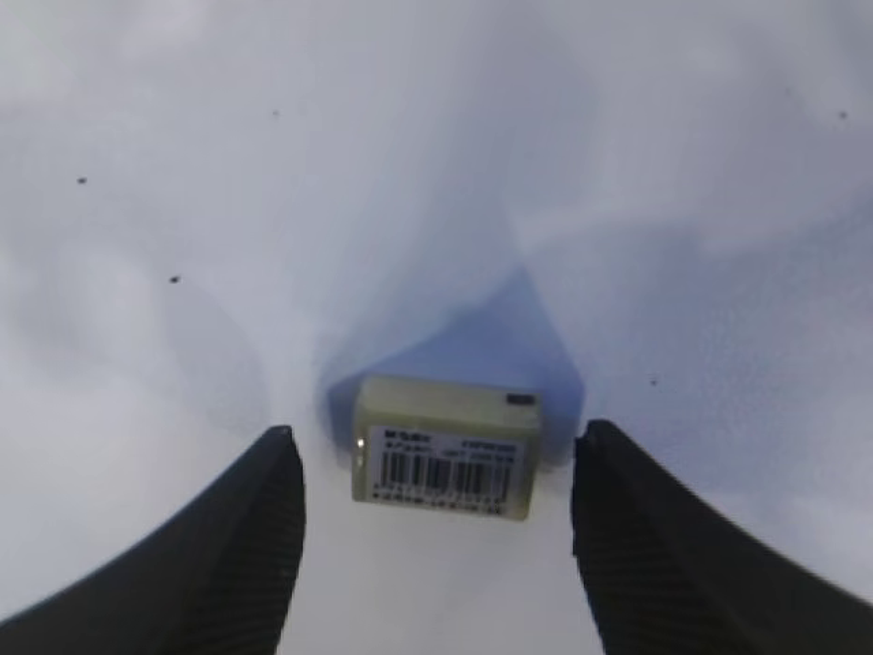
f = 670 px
claw tip to the eraser at [445, 448] distance: 5 mm
